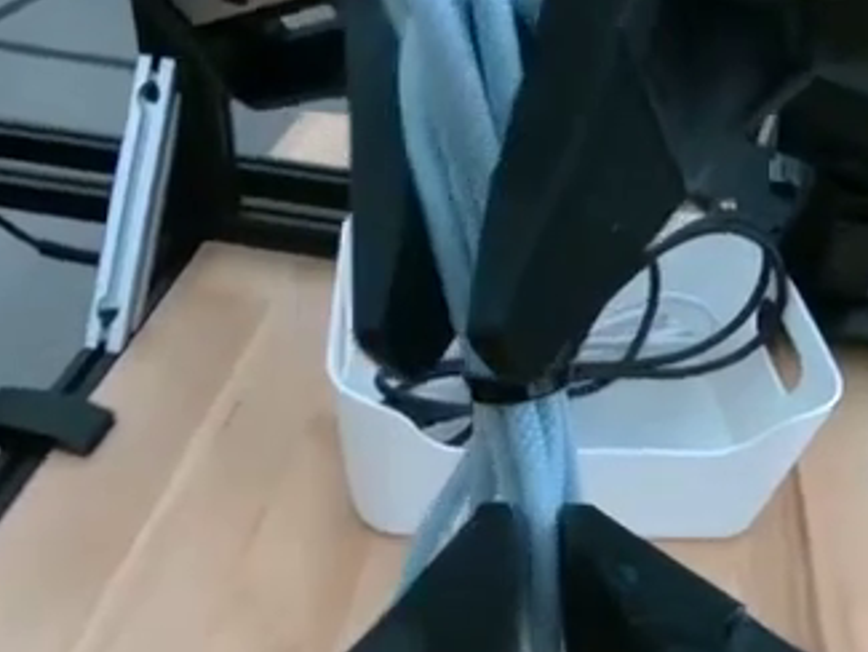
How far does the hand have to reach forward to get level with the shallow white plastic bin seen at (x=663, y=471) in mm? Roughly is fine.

I'd say 202 mm.

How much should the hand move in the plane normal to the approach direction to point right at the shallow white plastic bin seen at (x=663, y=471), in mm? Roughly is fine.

It's 65 mm to the right and 91 mm down in the gripper's frame.

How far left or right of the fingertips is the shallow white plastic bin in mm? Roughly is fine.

65 mm to the right, approximately.

